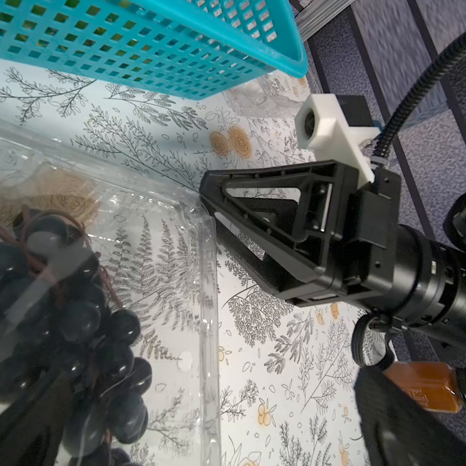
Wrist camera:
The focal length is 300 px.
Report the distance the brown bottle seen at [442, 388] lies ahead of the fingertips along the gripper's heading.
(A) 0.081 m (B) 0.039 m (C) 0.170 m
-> (C) 0.170 m
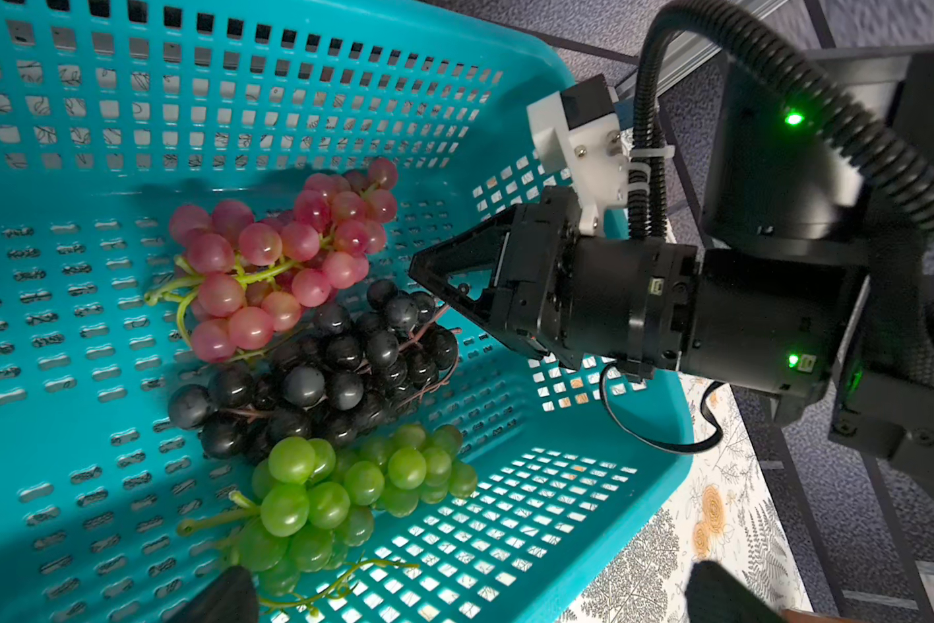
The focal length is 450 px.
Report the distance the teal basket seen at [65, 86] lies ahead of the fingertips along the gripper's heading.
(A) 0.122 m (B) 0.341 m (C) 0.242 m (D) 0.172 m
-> (A) 0.122 m
